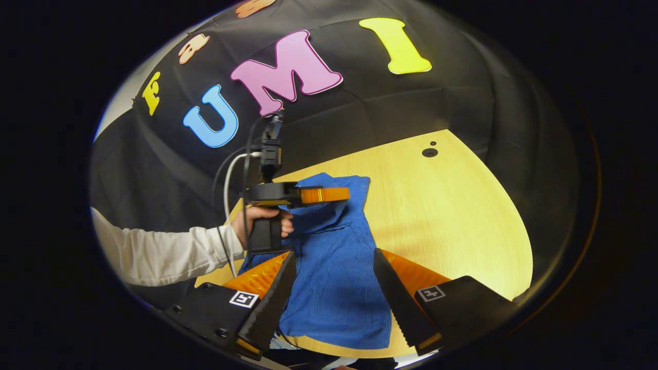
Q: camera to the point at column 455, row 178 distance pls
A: 334 millimetres
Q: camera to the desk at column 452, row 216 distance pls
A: 267 millimetres
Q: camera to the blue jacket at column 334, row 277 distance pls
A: 276 millimetres
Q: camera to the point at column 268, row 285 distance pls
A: 84 millimetres
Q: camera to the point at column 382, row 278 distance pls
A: 112 millimetres
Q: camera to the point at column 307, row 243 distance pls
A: 379 millimetres
